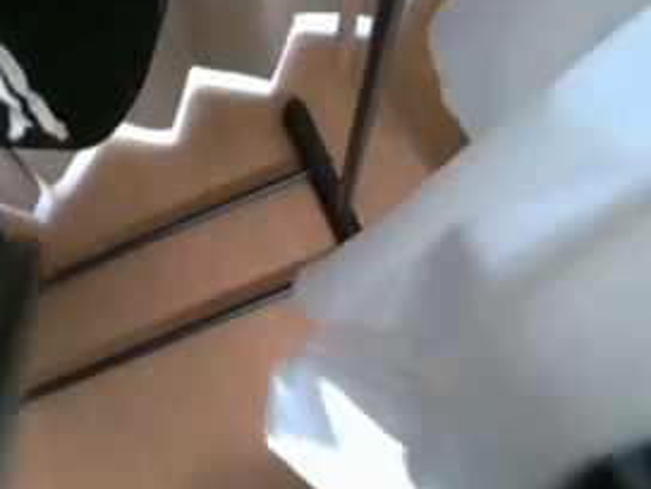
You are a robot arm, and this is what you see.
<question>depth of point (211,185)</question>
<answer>1202 mm</answer>
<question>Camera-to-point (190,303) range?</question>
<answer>1159 mm</answer>
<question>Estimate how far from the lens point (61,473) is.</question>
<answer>1106 mm</answer>
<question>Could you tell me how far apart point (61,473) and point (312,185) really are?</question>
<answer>576 mm</answer>
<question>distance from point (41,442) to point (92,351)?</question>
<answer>159 mm</answer>
